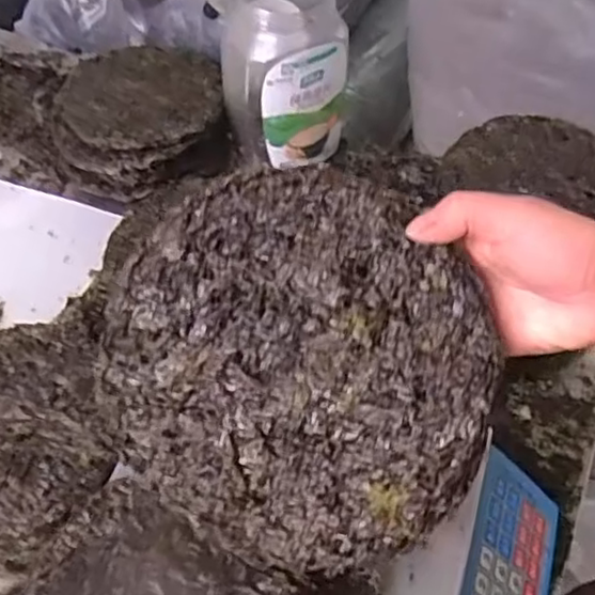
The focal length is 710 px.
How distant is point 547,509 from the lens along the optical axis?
0.525 m

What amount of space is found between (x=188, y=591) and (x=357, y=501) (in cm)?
10.0

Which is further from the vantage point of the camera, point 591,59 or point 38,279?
point 38,279

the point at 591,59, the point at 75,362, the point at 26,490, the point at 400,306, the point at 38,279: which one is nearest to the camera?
the point at 400,306

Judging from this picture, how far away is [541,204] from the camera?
0.331 m

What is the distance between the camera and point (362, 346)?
343mm

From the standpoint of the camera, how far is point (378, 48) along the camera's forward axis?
3.975 feet

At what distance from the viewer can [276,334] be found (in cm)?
35.2

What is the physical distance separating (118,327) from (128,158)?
50.7 centimetres

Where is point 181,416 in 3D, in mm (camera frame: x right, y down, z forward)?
(-60, 62, 368)

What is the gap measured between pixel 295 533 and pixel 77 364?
1.077 ft

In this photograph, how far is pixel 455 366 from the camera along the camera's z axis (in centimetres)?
33.7

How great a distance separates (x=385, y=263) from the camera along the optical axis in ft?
1.114

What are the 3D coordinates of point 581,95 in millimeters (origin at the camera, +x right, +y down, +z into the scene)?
(299, -210, 742)

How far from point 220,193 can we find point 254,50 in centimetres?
47.3

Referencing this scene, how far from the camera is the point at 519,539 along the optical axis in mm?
491

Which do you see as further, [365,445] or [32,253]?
[32,253]

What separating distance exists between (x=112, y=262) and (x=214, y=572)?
42.8 centimetres

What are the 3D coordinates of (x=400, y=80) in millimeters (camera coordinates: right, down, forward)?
(168, -350, 1166)

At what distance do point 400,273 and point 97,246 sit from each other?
54.7 centimetres

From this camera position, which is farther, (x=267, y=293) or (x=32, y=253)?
(x=32, y=253)

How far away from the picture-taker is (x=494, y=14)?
29.57 inches

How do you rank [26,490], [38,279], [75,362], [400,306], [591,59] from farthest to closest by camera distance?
[38,279], [591,59], [75,362], [26,490], [400,306]
